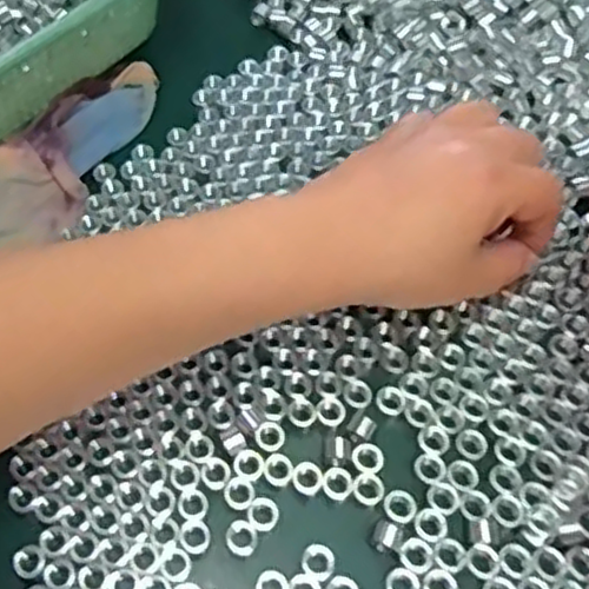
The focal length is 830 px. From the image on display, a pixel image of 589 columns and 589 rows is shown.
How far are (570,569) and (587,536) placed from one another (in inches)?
0.57

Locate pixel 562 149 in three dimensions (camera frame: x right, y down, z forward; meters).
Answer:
(0.132, -0.076, 0.440)

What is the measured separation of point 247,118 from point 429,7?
123 mm

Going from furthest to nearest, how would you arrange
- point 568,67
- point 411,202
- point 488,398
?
point 568,67
point 488,398
point 411,202

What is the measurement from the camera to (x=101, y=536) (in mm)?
339

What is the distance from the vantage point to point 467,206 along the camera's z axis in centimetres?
33.4

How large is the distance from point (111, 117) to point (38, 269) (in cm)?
16.4

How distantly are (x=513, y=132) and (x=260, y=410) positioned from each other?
16.3 cm

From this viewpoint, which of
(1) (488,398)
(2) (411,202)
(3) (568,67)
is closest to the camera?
(2) (411,202)

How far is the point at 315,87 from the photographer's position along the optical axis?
1.498 ft

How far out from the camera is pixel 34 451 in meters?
0.35

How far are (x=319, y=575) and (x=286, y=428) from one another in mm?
58

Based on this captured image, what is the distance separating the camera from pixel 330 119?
447 millimetres

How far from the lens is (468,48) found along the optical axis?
462 mm

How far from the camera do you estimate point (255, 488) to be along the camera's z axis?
1.150ft

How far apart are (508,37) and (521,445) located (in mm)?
221

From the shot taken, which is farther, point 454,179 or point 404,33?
point 404,33

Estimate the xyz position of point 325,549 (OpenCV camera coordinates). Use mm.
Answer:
(9, 95, 340)

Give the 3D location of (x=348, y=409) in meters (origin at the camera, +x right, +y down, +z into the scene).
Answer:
(0.020, 0.047, 0.369)

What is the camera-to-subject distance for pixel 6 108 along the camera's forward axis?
39.6 cm

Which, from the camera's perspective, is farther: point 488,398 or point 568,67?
point 568,67

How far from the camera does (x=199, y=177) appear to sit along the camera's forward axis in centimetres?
42.6

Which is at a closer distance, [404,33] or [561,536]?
[561,536]
